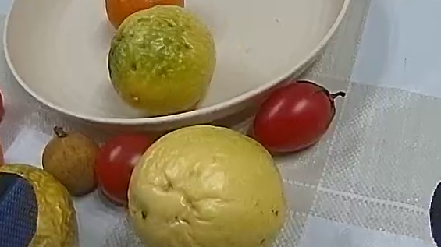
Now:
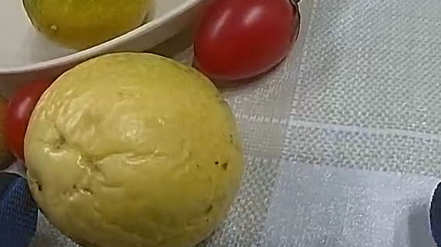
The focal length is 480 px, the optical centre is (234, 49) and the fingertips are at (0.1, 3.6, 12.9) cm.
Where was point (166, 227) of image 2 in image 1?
out of view
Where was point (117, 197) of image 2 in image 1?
[206, 227]
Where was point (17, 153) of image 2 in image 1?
[106, 185]
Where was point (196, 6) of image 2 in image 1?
[259, 94]
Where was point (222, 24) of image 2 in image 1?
[276, 110]
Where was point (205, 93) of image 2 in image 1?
[269, 163]
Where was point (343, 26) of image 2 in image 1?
[365, 120]
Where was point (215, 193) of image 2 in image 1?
[268, 232]
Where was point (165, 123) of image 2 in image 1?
[244, 181]
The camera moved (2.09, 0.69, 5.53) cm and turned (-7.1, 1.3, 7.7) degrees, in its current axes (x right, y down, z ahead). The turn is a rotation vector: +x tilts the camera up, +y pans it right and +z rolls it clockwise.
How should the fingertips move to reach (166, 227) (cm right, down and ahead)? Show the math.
Match in image 1: out of view, so can't triangulate
Estimated depth ≈ 11.0 cm
Right of the camera ≈ -1.6 cm
Down from the camera ≈ 4.3 cm
From the fingertips = (right, down, depth) − fingertips = (-1.6, 4.3, 11.0) − (0.1, 3.6, 12.9) = (-1.7, 0.7, -1.9) cm
Between the fingers? yes
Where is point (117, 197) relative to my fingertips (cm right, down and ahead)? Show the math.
Match in image 1: (206, 227)
Lens distortion: large, but it mostly cancels out here
Without the rotation = (206, 227) rotated by (7.1, -1.3, -7.7) degrees = (216, 165)
Parallax in x = 216 − 117 = 99 px
Pixels from centre = 216 − 234 = -18 px
Depth = (focal length × move right − pixels from centre × move ahead) ÷ parallax = (480 × 2.09 − (-18) × 5.53) ÷ 99 = (1003.2 − (-99.54)) ÷ 99 = 1102.74 ÷ 99 = 11.1 cm
Right of the camera ≈ -2.9 cm
Down from the camera ≈ 3.6 cm
From the fingertips = (right, down, depth) − fingertips = (-2.9, 3.6, 11.1) − (0.1, 3.6, 12.9) = (-3.0, 0.0, -1.8) cm
Between the fingers? maybe
